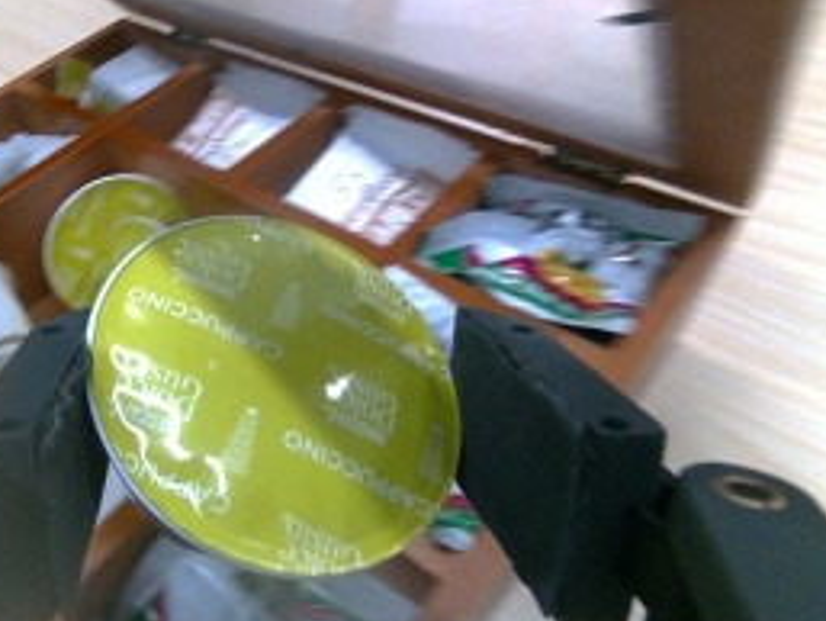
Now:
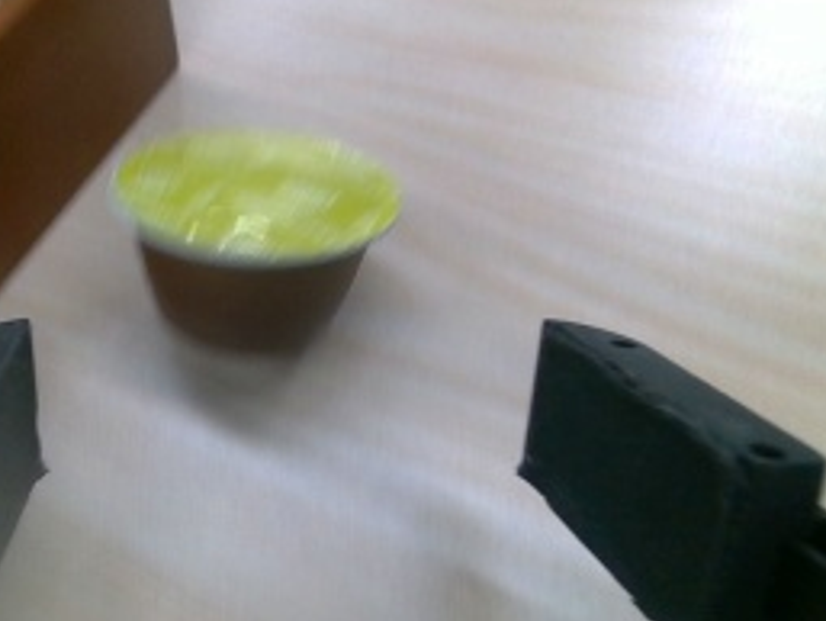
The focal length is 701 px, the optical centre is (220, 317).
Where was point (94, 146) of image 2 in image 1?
hidden
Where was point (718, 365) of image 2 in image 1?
out of view
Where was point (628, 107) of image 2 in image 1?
out of view
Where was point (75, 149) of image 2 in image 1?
hidden
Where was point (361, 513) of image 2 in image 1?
out of view
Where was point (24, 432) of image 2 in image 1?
on the gripper
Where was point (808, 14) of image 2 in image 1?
out of view
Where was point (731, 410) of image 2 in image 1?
on the gripper
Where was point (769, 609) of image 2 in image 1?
on the gripper
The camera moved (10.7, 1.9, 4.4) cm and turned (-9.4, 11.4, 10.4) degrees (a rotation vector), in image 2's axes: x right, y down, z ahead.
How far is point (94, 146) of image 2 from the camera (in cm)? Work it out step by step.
In image 1: hidden, so can't triangulate
Depth by eye ≈ 18.0 cm
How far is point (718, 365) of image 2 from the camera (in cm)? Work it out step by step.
In image 1: out of view, so can't triangulate
Depth by eye ≈ 14.1 cm
